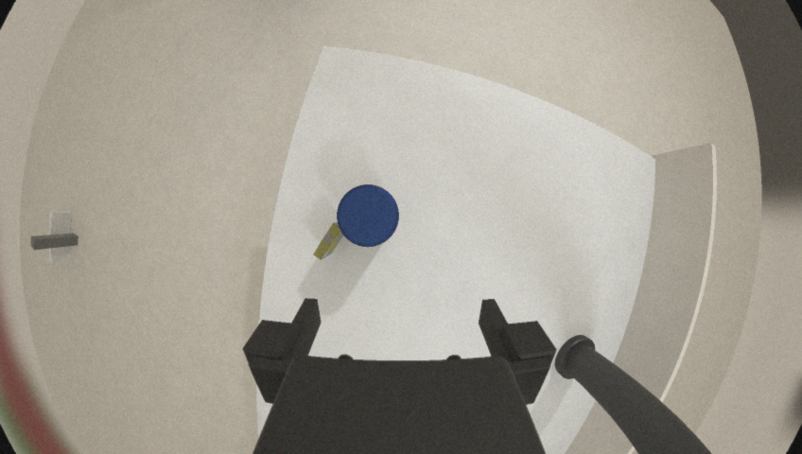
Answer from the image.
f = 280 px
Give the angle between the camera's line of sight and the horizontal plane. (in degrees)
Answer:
about 87 deg
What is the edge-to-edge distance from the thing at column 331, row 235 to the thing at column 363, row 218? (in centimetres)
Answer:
about 0.8 cm
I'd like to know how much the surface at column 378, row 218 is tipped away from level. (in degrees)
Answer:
about 0 deg
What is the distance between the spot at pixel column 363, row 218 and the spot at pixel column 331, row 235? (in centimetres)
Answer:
about 7.4 cm
